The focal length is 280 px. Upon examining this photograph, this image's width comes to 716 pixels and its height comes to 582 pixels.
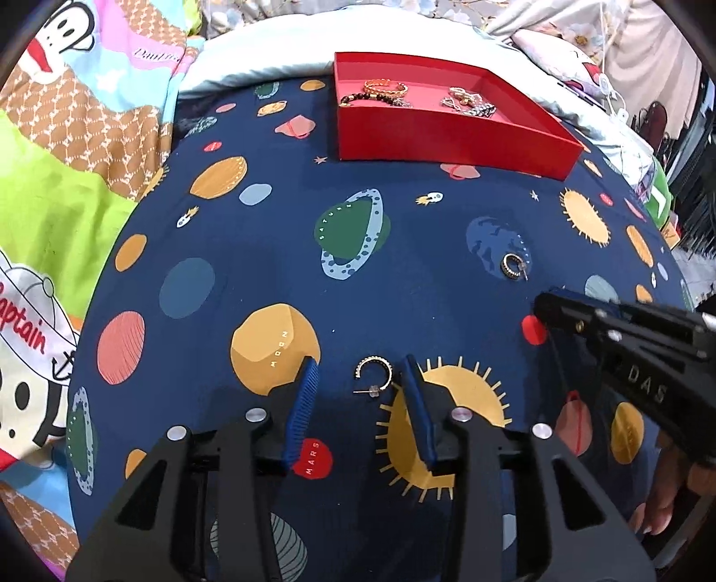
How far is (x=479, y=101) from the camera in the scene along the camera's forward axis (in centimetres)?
27.8

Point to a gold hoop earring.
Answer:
(374, 375)

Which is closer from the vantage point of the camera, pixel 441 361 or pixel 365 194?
pixel 441 361

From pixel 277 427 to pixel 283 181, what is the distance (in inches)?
6.83

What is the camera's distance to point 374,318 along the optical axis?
139mm

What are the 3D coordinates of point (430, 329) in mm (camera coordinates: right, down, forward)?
(37, 20, 137)

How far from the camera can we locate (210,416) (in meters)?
0.109

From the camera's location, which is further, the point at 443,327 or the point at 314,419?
the point at 443,327

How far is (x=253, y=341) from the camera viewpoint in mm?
130

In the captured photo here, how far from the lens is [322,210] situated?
0.175 metres

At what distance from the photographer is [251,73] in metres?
0.284

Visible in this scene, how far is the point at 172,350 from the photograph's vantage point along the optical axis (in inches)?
4.88

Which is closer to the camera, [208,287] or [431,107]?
[208,287]

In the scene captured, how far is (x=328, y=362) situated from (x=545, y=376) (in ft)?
0.397

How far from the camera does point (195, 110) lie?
1.090 feet

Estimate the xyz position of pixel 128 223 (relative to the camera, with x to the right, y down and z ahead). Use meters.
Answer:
(-0.201, -0.059, 0.174)

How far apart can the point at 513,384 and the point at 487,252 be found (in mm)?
84

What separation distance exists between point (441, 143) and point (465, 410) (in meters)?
0.194
